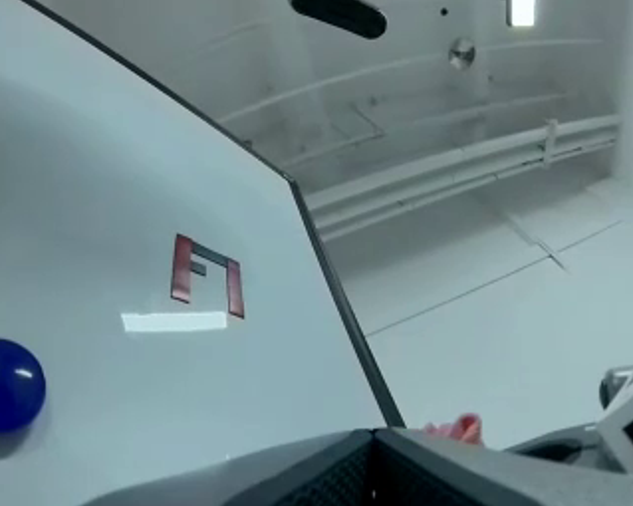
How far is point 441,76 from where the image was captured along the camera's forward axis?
2.32m

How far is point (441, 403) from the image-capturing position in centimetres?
125.2

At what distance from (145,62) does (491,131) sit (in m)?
2.85

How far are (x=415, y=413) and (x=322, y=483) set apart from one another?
4.799 ft

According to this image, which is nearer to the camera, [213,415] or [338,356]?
[213,415]

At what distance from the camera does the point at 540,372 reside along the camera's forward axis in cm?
117.5

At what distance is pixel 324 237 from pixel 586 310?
162.8 centimetres

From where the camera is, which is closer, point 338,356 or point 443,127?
point 338,356

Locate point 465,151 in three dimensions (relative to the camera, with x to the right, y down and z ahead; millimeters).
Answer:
(894, -641, 1668)

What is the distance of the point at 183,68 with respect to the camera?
78.68 inches

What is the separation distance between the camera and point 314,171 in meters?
2.65

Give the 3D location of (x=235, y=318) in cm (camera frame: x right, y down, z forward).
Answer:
(-4.7, 3.7, 16.9)

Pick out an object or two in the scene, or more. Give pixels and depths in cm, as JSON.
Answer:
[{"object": "cloth", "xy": [461, 427], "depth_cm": 14.4}]

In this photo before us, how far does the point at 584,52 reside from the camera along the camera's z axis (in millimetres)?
1730

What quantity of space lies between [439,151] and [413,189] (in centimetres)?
117.1

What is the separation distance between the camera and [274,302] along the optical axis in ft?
0.69

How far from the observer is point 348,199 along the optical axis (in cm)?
178.5
